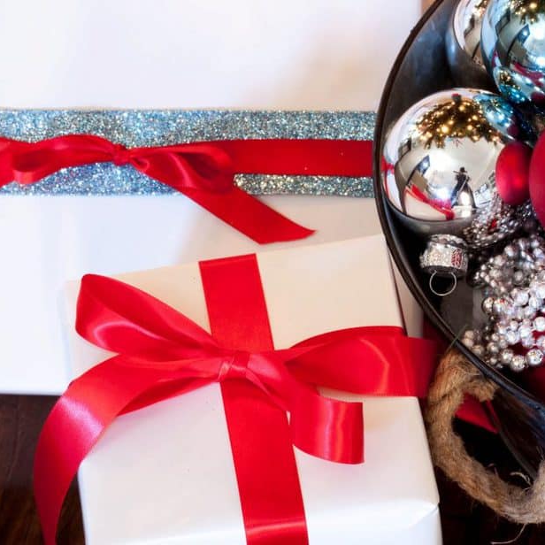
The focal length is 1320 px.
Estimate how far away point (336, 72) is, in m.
0.72
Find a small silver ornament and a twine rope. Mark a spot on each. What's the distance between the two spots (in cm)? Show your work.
Small silver ornament: pixel (451, 166), depth ≈ 56.9 cm
Twine rope: pixel (486, 479), depth ≈ 57.8 cm
Difference across the image ≈ 13.8 cm
Depth difference = 57.8 − 56.9 = 0.9 cm
Straight-line distance = √(difference across the image² + depth difference²) = √(13.8² + 0.9²) = 13.8 cm
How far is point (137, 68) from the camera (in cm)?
71.7
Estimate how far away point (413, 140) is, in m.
0.57
